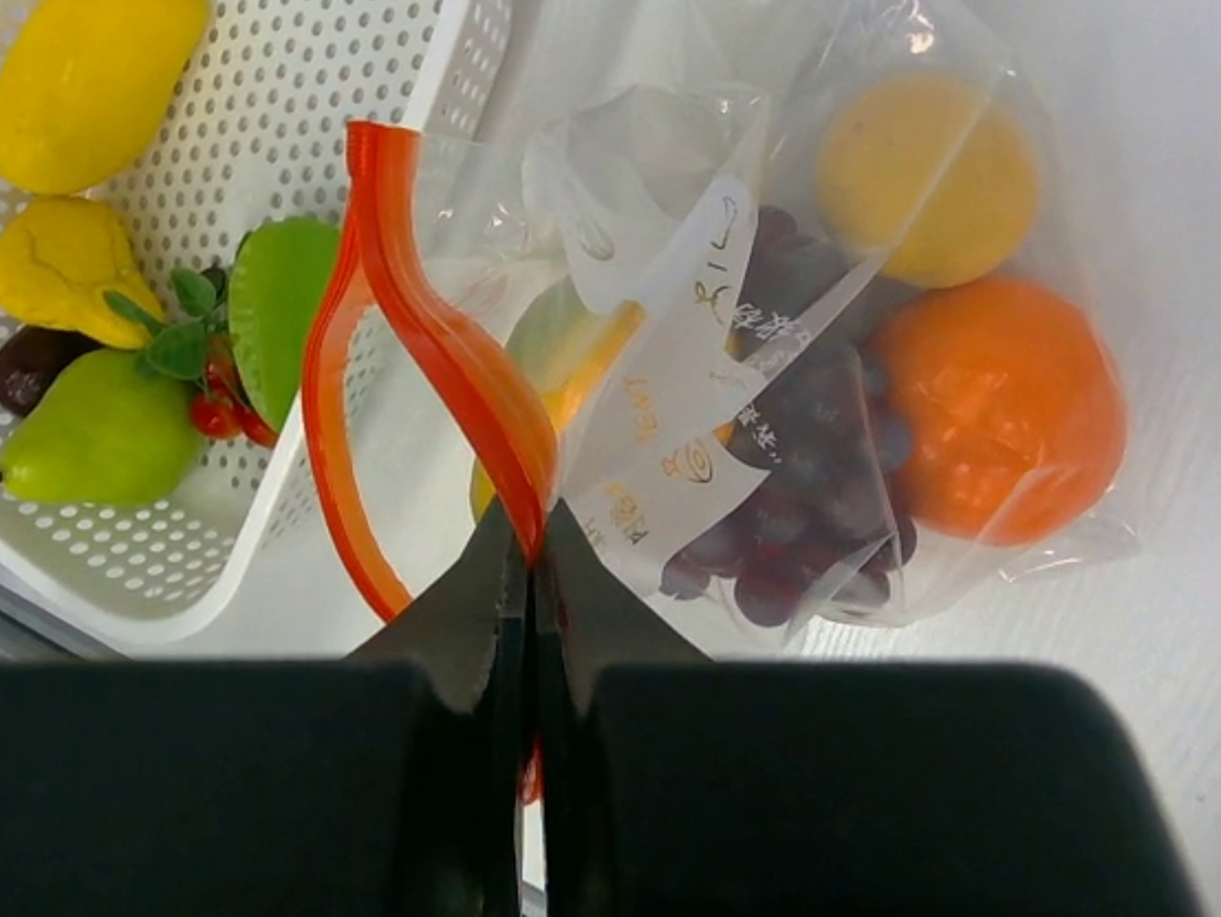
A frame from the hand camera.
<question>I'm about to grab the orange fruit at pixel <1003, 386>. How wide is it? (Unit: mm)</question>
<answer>63mm, roughly.</answer>
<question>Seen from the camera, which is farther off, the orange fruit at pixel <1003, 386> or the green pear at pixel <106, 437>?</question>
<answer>The green pear is further.</answer>
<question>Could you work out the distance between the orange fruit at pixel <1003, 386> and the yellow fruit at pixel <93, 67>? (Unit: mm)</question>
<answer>About 369mm.</answer>
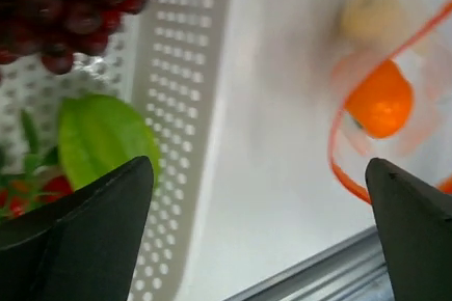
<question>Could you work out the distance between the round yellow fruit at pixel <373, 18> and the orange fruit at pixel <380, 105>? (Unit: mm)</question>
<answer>About 85mm.</answer>
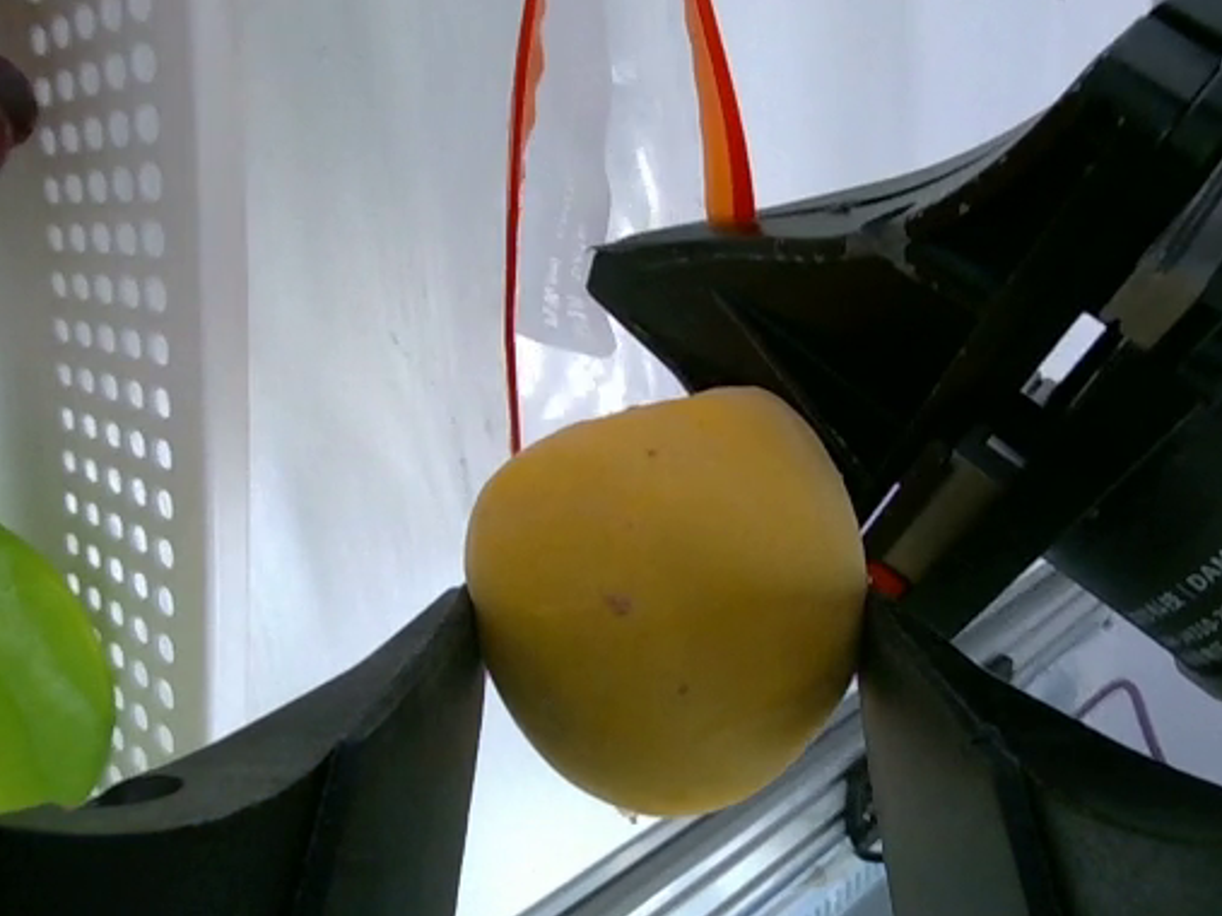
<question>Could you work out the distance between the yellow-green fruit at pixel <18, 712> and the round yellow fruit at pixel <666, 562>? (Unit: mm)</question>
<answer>About 182mm.</answer>
